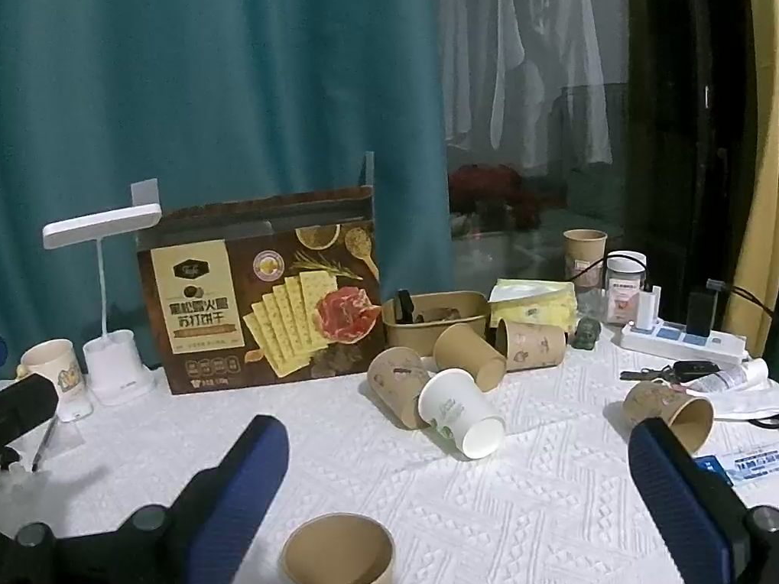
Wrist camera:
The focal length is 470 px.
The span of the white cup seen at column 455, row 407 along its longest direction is 10.0 cm.
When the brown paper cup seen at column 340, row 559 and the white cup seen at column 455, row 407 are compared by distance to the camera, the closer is the brown paper cup.
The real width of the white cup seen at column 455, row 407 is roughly 5.9 cm.
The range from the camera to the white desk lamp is 56.8 cm.
